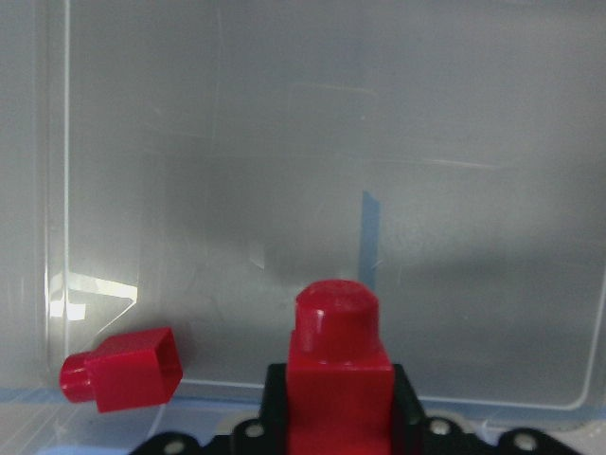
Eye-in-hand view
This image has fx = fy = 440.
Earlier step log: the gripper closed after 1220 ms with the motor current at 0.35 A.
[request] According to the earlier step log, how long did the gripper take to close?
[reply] The gripper closed after 1220 ms.
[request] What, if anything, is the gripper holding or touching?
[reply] A red block
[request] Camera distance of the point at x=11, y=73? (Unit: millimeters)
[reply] 232
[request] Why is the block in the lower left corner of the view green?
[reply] The block in the lower left is not green; it is red.
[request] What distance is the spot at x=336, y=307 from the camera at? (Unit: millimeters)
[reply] 135
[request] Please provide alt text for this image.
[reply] A wrist camera view shows a gripper with a red block above a translucent plastic bin, with another red block at the lower left.
